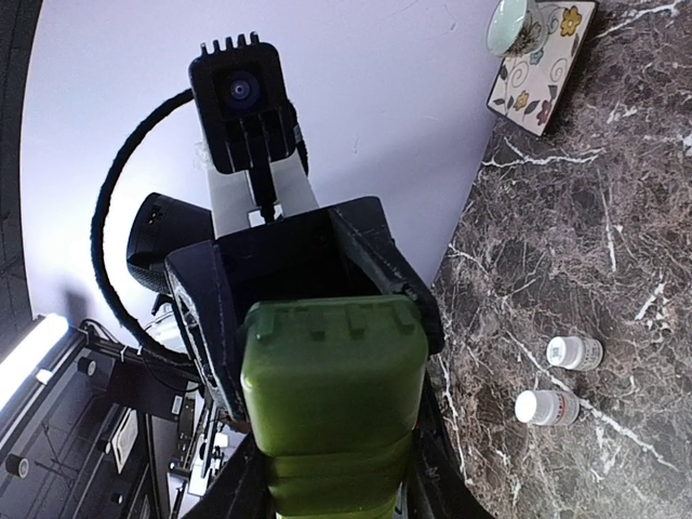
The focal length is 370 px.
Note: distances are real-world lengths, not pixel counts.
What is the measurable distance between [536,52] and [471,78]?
0.15 m

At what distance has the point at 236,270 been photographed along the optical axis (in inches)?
5.89

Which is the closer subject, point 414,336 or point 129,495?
point 414,336

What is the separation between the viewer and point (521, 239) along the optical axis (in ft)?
1.45

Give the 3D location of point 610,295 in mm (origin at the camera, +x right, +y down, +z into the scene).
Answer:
(252, 32, 275)

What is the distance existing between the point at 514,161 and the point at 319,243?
1.487 feet

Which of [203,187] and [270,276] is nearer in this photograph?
[270,276]

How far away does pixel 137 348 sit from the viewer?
0.81m

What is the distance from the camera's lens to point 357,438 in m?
0.07

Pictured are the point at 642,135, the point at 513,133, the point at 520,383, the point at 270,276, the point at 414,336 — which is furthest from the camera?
the point at 513,133

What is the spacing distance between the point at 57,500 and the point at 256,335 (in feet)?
16.86

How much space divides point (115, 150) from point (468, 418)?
75.0cm

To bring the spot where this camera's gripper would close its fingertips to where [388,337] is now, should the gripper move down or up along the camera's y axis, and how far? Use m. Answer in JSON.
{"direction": "up", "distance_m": 0.036}

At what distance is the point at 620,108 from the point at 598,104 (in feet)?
0.13

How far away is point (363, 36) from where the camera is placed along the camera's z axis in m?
0.55

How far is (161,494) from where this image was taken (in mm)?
4877

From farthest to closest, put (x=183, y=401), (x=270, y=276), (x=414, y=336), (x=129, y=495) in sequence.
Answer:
(x=129, y=495) → (x=183, y=401) → (x=270, y=276) → (x=414, y=336)

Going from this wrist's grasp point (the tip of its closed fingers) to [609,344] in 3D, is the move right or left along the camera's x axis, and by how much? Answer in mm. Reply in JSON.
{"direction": "right", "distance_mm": 244}

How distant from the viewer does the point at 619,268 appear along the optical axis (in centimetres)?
27.1

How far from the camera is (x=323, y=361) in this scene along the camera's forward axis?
69mm

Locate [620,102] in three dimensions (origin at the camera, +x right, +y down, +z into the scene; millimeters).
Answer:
(301, -168, 288)

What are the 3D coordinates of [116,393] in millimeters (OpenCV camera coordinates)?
(-612, 369, 863)

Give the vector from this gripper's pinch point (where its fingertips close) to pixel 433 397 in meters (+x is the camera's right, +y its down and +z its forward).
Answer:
(0.157, 0.170, 0.465)

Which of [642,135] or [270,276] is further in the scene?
[642,135]

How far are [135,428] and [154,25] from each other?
5454 mm

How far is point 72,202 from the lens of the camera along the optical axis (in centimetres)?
63.7

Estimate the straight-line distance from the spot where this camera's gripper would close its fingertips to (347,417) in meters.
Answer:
0.03
